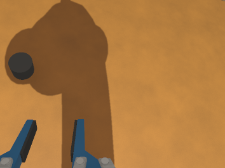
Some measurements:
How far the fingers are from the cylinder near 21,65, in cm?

11.6 cm

